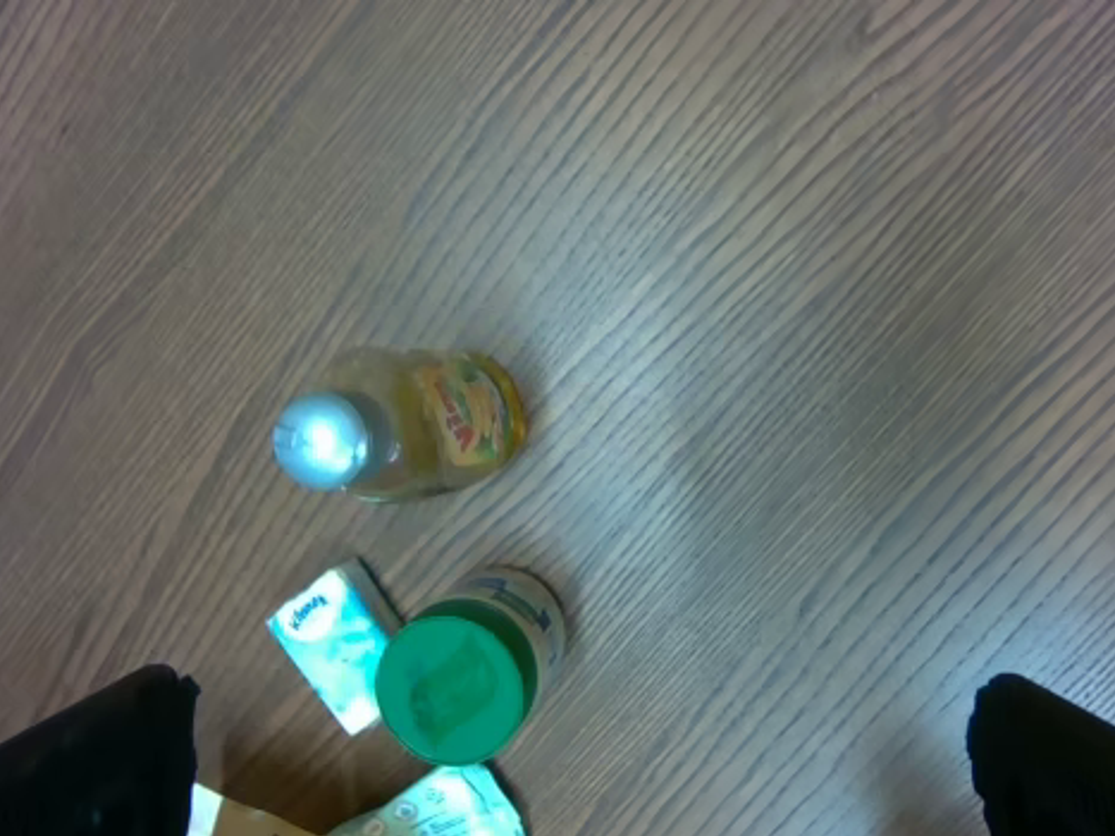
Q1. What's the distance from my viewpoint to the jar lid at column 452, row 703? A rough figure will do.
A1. 32 cm

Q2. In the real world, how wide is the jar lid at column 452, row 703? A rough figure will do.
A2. 6 cm

